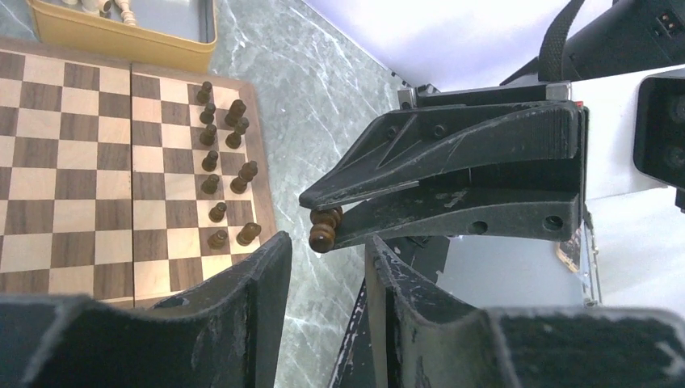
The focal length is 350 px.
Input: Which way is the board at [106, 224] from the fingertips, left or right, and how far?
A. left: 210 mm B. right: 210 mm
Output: A.
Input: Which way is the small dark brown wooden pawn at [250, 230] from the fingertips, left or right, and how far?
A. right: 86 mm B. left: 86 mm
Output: B.
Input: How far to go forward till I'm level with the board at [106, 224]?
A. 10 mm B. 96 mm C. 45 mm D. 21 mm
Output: B.
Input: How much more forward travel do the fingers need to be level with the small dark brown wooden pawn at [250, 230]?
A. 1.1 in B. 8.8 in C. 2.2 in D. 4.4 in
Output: D.
